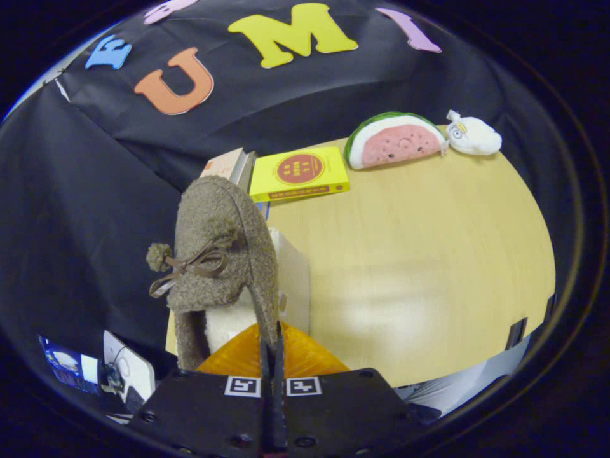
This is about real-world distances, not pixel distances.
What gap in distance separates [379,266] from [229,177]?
0.48m

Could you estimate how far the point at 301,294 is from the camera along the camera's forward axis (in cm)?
36.4

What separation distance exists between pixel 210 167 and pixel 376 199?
22.55 inches

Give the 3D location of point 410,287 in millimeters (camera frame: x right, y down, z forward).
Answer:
(212, 128, 352)

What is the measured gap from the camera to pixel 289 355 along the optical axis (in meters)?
0.09

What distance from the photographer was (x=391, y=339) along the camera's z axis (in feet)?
1.00

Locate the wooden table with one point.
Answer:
[412, 254]

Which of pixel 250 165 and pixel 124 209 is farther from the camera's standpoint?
pixel 124 209

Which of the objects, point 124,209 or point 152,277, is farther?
point 152,277

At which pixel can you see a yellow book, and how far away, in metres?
(301, 173), 0.551 metres

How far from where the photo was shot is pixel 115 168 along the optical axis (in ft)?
2.08

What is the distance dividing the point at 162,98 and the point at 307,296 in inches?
39.60

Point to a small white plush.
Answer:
(473, 135)

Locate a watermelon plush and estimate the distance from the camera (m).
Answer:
(392, 140), 0.458 m

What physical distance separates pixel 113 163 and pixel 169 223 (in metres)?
0.52

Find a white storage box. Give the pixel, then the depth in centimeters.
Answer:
[295, 283], 34.6 centimeters

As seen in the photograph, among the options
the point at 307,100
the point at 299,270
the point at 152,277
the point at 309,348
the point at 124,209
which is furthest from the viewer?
the point at 152,277

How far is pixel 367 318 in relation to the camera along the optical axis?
34.6 cm

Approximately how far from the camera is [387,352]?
292 millimetres

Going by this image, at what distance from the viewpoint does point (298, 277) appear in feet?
1.21

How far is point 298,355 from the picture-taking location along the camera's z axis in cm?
9.4

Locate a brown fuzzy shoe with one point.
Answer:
(218,254)

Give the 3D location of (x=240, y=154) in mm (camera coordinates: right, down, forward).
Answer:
(-211, -291, 629)
